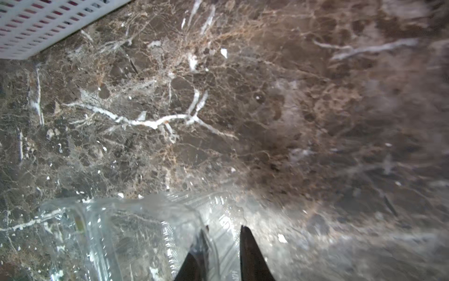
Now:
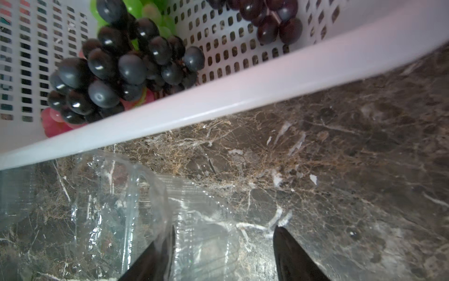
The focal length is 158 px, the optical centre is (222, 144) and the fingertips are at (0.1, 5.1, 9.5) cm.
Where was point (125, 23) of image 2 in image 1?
out of view
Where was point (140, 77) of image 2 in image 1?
out of view
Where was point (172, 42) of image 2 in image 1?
out of view
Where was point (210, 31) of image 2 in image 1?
out of view
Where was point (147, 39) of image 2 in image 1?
out of view
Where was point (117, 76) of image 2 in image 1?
out of view
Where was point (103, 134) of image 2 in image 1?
out of view
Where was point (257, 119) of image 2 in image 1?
[171, 2]
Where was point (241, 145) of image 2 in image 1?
[159, 35]
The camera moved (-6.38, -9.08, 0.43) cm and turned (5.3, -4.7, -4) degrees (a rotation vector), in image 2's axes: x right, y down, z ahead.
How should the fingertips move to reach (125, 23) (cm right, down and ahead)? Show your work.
Same point in image 1: out of view, so can't triangulate
Depth by eye ~ 11.4 cm
Right of the camera ~ -7.0 cm
Down from the camera ~ -8.2 cm
From the fingertips = (right, down, depth) - fingertips = (-7.0, -8.2, 11.4) - (0.1, 5.1, 9.5) = (-7.1, -13.3, 1.9) cm
Between the fingers? no
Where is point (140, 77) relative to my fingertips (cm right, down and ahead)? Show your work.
Same point in image 1: out of view, so can't triangulate
Depth by eye ~ 11.3 cm
Right of the camera ~ -5.9 cm
Down from the camera ~ -4.5 cm
From the fingertips = (right, down, depth) - fingertips = (-5.9, -4.5, 11.3) - (0.1, 5.1, 9.5) = (-6.0, -9.6, 1.8) cm
Between the fingers? no
